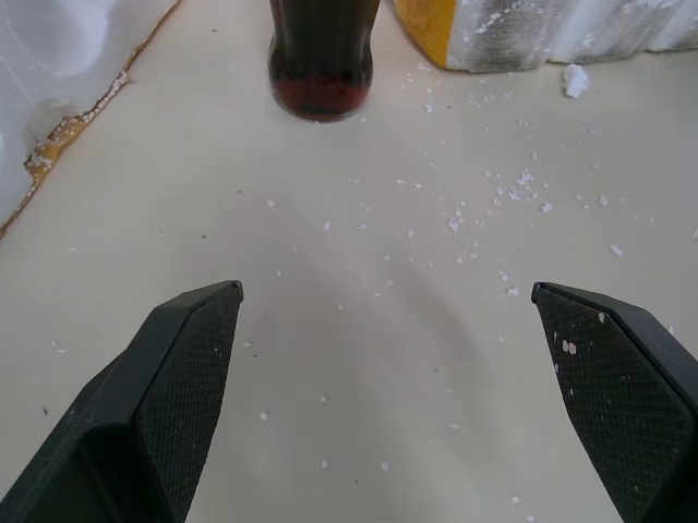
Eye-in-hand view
range to the point at (340, 309) - 17.3 centimeters
range to the point at (586, 97) - 26.0 centimeters
range to the point at (634, 433) - 6.7 centimeters
range to the point at (435, 260) - 18.9 centimeters
